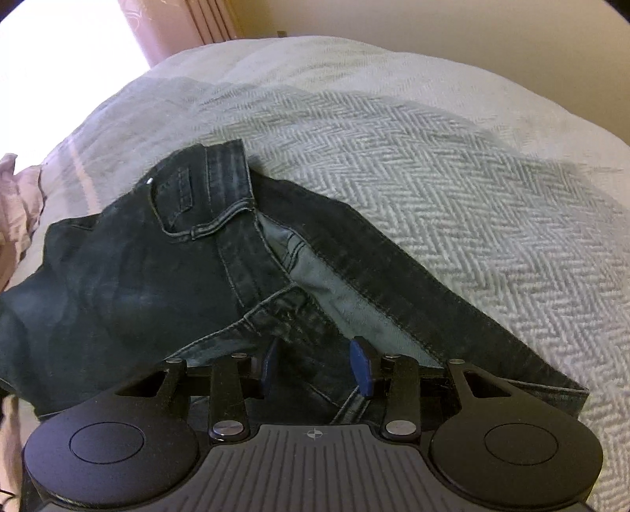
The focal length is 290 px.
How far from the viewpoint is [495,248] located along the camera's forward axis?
0.483ft

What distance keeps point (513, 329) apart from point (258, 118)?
1.057 feet

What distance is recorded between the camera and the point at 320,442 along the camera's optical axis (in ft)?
0.172

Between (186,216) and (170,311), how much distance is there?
0.290 ft

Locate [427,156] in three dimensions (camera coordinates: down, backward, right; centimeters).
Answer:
(-8.8, -19.8, 9.3)

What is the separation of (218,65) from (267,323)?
1.990ft

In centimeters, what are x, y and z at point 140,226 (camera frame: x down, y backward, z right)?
(-4.3, -24.8, -16.6)

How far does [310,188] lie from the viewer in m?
0.212

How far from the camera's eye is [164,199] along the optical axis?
253 mm

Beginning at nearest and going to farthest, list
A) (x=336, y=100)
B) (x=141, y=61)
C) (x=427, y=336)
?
(x=427, y=336)
(x=336, y=100)
(x=141, y=61)

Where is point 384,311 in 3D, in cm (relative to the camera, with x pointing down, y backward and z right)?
(2.2, -14.9, 4.1)

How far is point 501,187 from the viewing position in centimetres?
16.6

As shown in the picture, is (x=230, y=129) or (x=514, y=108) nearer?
(x=514, y=108)

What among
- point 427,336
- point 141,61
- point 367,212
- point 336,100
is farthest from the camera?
point 141,61

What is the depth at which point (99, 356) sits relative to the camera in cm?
18.5

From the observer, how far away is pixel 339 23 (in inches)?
38.45

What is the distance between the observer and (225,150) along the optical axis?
253 millimetres

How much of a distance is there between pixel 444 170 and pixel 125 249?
287mm

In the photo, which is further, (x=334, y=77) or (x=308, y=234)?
(x=334, y=77)

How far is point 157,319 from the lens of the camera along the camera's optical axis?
191mm

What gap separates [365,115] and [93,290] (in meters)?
0.315

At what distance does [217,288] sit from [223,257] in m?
0.025

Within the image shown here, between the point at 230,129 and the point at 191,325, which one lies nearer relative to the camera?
the point at 191,325
